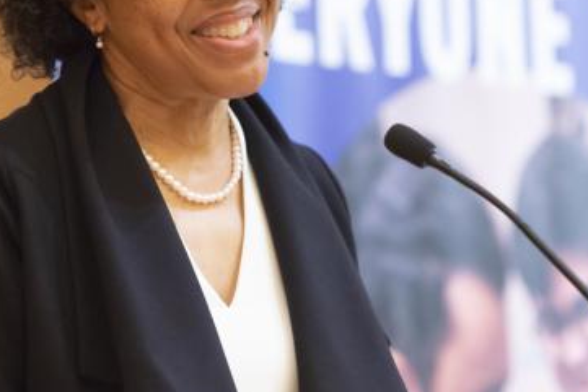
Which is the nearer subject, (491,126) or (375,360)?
(375,360)

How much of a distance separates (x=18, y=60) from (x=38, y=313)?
1.11 meters

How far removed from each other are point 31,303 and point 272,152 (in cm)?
89

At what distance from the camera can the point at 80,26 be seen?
244 inches

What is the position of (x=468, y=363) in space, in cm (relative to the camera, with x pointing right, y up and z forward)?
(33, -32, 801)

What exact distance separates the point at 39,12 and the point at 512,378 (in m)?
2.14

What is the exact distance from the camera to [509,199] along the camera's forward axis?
26.8 ft

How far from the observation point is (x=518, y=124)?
8.32 m

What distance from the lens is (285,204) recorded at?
5.86 m

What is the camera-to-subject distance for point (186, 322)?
5.28m

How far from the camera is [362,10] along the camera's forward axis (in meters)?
7.95

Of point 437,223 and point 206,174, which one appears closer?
point 206,174

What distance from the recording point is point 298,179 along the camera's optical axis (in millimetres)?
6091

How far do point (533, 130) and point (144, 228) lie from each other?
2949mm

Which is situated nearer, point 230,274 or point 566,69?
point 230,274

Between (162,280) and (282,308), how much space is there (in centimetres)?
35

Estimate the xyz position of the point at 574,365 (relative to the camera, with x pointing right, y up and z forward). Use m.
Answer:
(0.54, -0.33, 8.20)

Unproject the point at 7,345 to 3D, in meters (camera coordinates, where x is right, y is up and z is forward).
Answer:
(-0.36, -0.19, 5.24)

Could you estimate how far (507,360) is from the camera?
319 inches

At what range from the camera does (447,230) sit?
26.5 feet

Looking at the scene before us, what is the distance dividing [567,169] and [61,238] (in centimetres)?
309
